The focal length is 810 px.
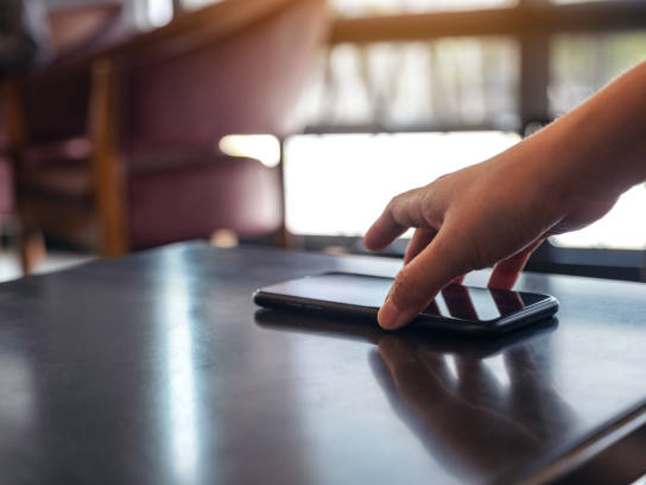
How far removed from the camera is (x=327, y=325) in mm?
627

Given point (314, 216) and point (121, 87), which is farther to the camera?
point (314, 216)

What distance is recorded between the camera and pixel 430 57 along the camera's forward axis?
2.97m

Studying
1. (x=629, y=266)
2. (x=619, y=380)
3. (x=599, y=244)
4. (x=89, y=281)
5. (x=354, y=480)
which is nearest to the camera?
(x=354, y=480)

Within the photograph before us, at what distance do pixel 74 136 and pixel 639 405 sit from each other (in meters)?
2.43

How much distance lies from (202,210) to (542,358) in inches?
69.6

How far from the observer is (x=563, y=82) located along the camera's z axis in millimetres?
2764

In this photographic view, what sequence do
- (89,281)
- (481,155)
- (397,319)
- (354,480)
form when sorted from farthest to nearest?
1. (481,155)
2. (89,281)
3. (397,319)
4. (354,480)

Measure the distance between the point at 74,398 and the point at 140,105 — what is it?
5.39 ft

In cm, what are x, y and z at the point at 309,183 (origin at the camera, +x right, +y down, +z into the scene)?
(-6, -25, 344)

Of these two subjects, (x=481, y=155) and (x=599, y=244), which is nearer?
(x=599, y=244)

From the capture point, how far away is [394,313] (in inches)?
21.9

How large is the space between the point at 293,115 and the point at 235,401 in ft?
6.33

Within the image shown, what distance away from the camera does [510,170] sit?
51 centimetres

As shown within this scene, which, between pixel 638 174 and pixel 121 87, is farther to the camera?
pixel 121 87

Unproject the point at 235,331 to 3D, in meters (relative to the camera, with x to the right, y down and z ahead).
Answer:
(-0.07, 0.07, 0.62)

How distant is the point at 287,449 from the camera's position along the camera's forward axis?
379mm

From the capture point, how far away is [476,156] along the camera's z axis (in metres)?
3.02

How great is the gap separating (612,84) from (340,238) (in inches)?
111

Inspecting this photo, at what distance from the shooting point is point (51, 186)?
85.1 inches

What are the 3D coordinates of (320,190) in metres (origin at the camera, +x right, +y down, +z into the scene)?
(-0.01, -0.22, 3.41)

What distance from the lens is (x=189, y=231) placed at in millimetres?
2185

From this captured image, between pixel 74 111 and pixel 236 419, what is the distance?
2310mm
